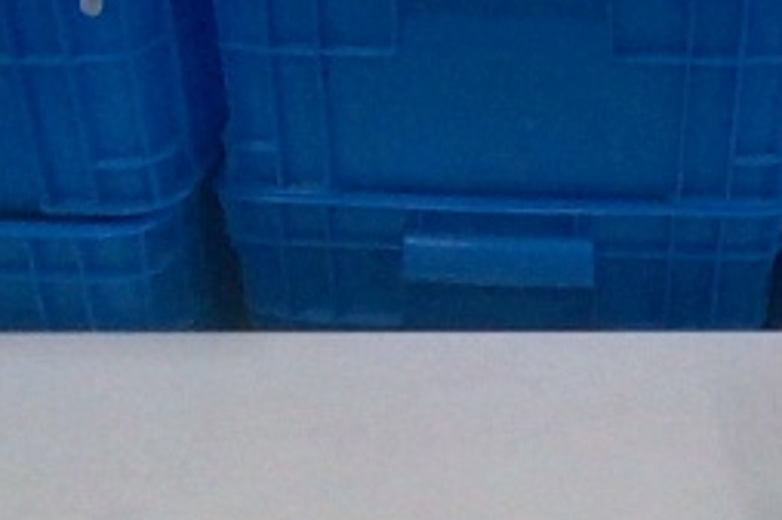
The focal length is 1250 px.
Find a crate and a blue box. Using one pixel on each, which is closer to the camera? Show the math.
Crate: at (580, 38), depth: about 61.7 cm
Blue box: at (324, 256), depth: about 68.6 cm
Compare the depths: 61.7 < 68.6
Closer: crate
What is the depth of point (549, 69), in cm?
62.6
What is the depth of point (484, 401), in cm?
58.8
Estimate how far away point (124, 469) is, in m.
0.54
